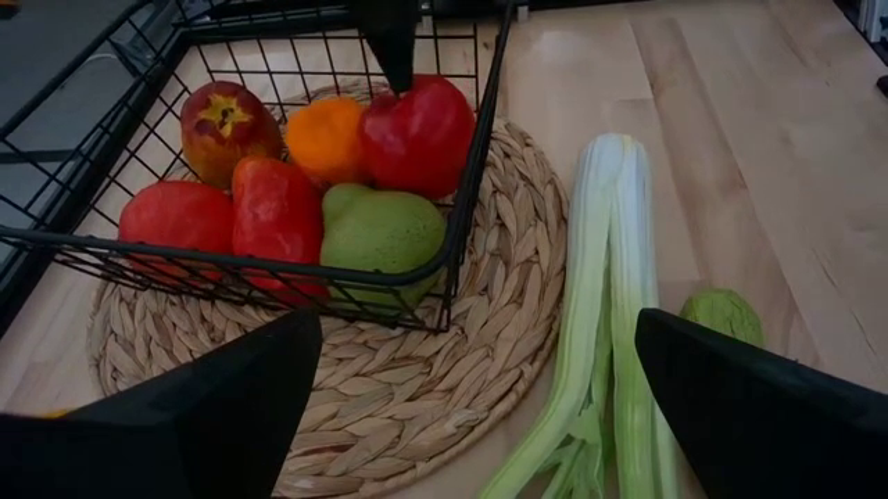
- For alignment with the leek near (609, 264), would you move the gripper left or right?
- right
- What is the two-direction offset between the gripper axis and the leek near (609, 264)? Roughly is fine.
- 4in to the right; 2in down
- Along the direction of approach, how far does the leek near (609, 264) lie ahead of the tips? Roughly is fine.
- 6in
